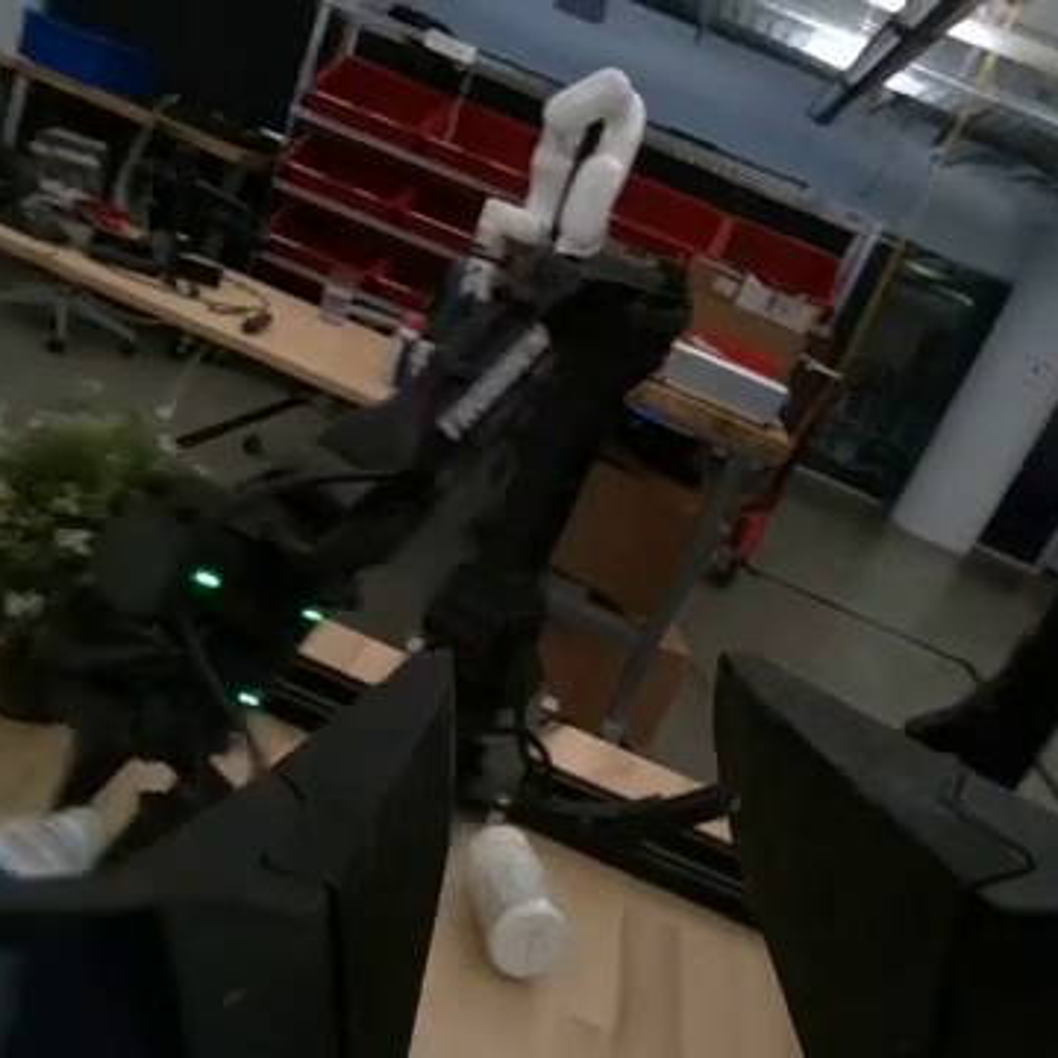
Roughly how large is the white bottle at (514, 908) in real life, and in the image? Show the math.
Real span ≈ 10.4 cm
Edges: (479, 830), (543, 972)
Span in pixels = sqrt((543 - 479)^2 + (972 - 830)^2) = 156 px
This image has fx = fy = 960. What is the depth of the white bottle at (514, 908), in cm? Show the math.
Distance from the camera = focal length * real span / span in pixels = 960 * 10.4 / 156 = 64.0 cm
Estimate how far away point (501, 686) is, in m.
0.719
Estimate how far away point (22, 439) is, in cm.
56.8
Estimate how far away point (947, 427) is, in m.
5.780
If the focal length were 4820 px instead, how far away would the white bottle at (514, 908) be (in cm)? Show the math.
Distance from the camera = focal length * real span / span in pixels = 4820 * 10.4 / 156 = 321.3 cm
